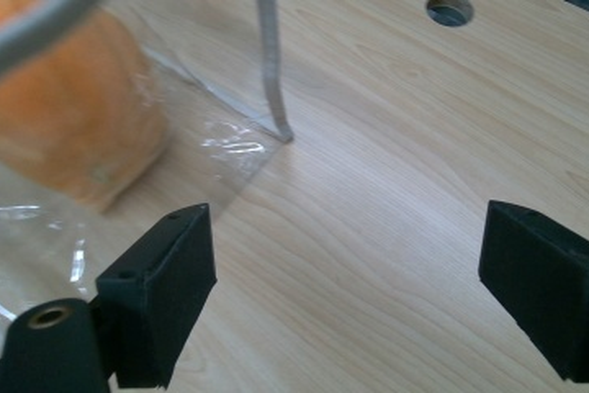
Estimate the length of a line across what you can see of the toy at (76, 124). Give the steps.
Physical span ≈ 10.4 cm
Opposite edges: (12, 167), (150, 75)
Span in the image = √((150 - 12)² + (167 - 75)²) = 166 px
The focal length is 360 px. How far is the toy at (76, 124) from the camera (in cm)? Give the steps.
Depth = focal length · physical span / span in the image = 360 · 10.4 / 166 = 22.6 cm
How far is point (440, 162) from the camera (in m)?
0.298
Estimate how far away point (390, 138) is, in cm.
30.6
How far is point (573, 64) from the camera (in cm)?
33.9
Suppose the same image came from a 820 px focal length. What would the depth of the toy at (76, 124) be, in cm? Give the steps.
Depth = focal length · physical span / span in the image = 820 · 10.4 / 166 = 51.4 cm
